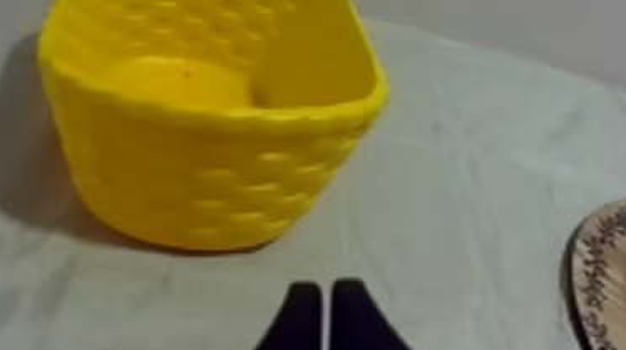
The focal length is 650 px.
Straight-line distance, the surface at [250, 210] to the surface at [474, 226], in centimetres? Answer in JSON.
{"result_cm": 19.2}

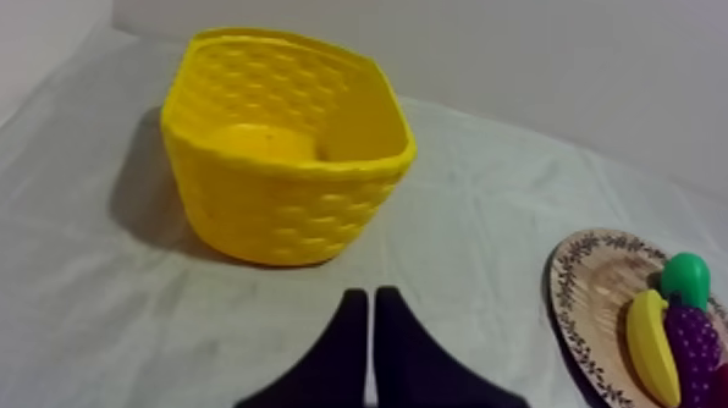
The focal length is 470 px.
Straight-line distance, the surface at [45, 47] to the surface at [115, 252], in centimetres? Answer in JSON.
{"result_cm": 33.2}

